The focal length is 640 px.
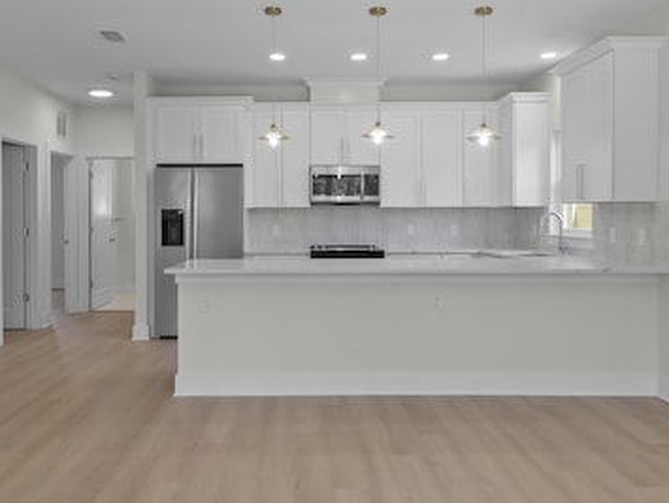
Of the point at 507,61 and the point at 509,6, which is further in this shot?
the point at 507,61

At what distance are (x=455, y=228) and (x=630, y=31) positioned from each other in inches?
110

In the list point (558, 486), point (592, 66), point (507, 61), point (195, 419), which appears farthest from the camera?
point (507, 61)

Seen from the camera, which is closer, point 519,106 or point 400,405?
point 400,405

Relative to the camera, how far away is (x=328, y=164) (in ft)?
21.9

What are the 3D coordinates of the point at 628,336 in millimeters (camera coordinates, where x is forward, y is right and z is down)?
(4592, 2038, 584)

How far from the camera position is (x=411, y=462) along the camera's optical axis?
10.7ft

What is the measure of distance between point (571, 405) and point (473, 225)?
3140mm

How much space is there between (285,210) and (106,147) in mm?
2763

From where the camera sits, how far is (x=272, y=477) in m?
3.04

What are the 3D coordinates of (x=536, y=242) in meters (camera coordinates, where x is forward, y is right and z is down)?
(6.70, 2.06, -0.11)

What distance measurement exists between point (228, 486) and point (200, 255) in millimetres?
3771

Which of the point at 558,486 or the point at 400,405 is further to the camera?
the point at 400,405

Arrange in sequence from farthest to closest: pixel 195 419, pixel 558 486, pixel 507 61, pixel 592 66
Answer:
pixel 507 61 → pixel 592 66 → pixel 195 419 → pixel 558 486

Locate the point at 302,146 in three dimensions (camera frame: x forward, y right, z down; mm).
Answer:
(6641, -345, -1112)

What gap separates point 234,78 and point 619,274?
4168 mm

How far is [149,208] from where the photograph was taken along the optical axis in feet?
21.1

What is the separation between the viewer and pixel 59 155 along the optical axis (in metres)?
7.67

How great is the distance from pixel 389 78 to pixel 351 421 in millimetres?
4025

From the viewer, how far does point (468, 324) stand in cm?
456

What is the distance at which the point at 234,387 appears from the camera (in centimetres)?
446

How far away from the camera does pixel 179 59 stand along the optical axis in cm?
578

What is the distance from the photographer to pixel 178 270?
431cm
